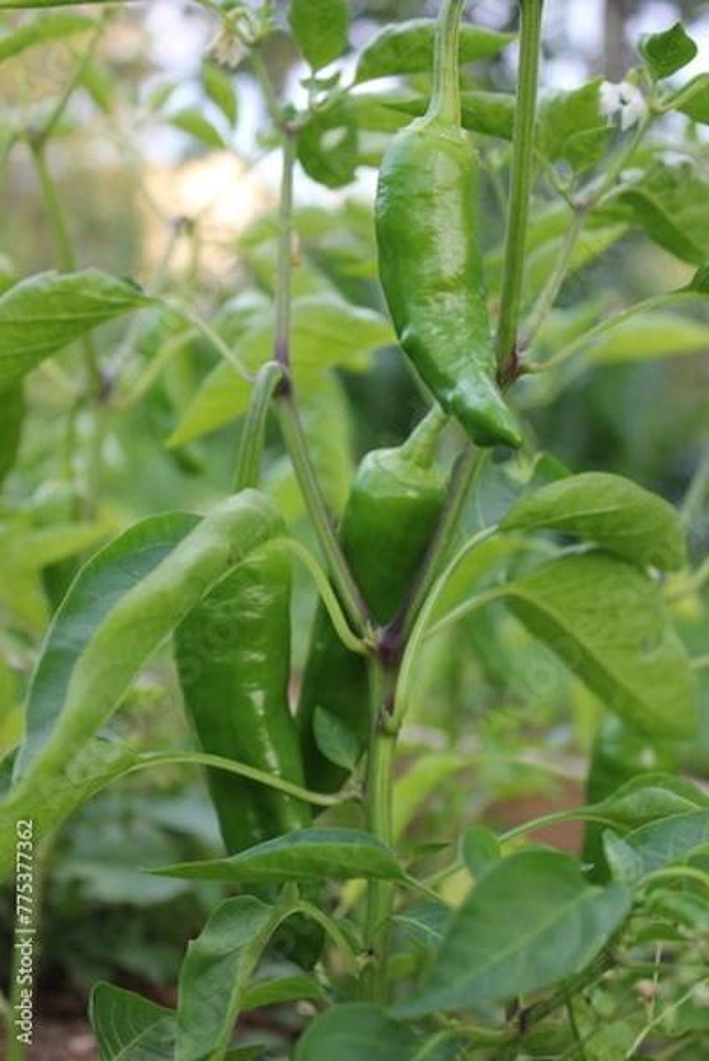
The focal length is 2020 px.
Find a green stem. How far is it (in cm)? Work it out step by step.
Pixel: (382, 833)
Edge pixels: (379, 1003), (382, 667)
Span in pixels = sqrt((382 - 379)^2 + (1003 - 667)^2) = 336 px
Physical span ≈ 10.1 cm
Depth = focal length * physical span / span in pixels = 2020 * 10.1 / 336 = 60.7 cm
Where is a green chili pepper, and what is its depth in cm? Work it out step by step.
Pixel: (381, 579)
Edge pixels: (310, 787), (434, 412)
Span in pixels = sqrt((434 - 310)^2 + (787 - 412)^2) = 395 px
Physical span ≈ 12.2 cm
Depth = focal length * physical span / span in pixels = 2020 * 12.2 / 395 = 62.4 cm
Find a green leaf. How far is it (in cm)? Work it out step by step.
Pixel: (128, 628)
Edge pixels: (18, 773), (255, 494)
Span in pixels = sqrt((255 - 18)^2 + (773 - 494)^2) = 366 px
Physical span ≈ 9.2 cm
Depth = focal length * physical span / span in pixels = 2020 * 9.2 / 366 = 50.8 cm
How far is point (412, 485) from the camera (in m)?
0.621
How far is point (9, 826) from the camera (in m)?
0.543
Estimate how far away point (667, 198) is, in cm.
65.2
